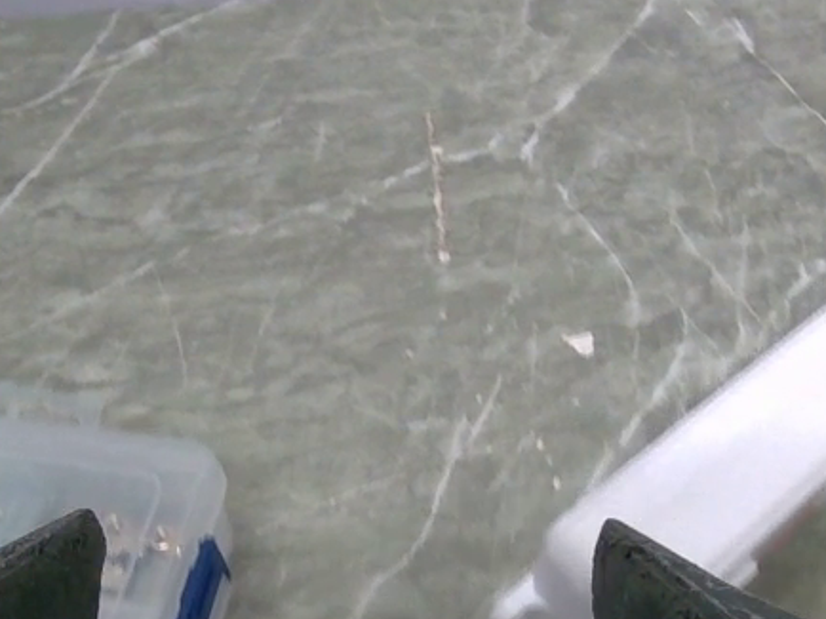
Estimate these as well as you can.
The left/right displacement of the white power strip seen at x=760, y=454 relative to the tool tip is 8.9 centimeters right.
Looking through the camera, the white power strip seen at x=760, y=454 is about 17.9 centimeters away.
